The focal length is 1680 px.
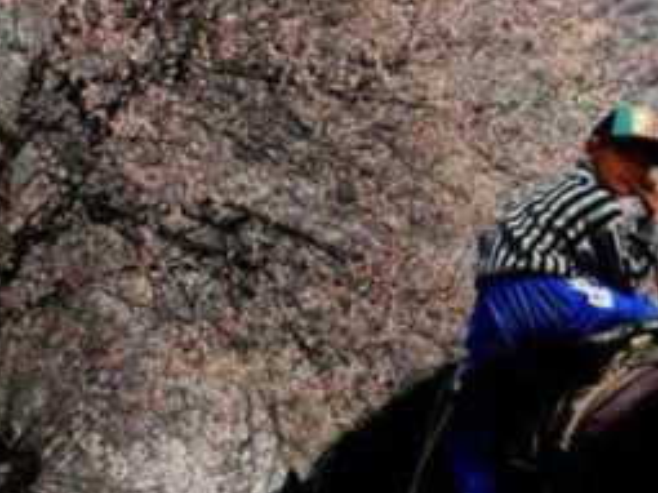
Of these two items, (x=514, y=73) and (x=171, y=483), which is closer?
(x=514, y=73)

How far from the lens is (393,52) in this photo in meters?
22.9

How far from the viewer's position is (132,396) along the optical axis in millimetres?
28492

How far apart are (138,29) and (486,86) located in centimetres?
567

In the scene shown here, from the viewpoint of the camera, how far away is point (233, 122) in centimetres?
2337

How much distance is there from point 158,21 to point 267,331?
4.59 m

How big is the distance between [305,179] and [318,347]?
7.83 feet

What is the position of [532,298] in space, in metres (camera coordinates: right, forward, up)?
(1.30, 10.66, -0.33)

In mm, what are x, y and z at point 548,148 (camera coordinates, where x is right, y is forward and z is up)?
(3393, 25894, 1525)

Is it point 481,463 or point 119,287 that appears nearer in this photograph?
point 481,463

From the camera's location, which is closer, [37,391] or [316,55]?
[316,55]

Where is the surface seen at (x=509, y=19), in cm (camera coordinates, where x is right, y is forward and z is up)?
(272, 2532, 343)

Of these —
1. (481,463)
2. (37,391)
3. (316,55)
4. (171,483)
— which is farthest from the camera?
(171,483)

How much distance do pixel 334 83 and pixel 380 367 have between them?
4188 mm

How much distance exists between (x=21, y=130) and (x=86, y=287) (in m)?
2.94

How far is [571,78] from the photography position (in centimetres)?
2651

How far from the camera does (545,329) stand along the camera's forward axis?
10.6 meters

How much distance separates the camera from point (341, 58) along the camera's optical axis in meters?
22.8

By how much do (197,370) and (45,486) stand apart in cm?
940

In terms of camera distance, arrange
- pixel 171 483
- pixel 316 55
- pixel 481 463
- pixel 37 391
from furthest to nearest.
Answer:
pixel 171 483
pixel 37 391
pixel 316 55
pixel 481 463

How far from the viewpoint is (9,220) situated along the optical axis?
76.8 ft

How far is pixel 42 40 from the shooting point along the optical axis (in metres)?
25.0
